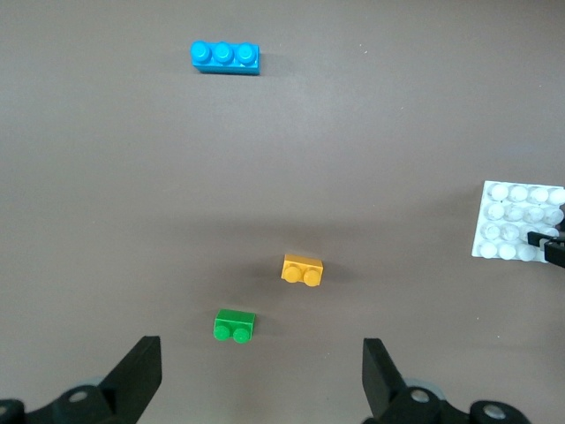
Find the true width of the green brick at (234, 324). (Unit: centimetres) around 6.2 cm
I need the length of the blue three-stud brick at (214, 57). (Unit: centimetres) around 9.3 cm
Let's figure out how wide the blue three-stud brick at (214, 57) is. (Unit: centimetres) around 4.3 cm
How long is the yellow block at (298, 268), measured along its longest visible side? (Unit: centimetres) around 6.2 cm
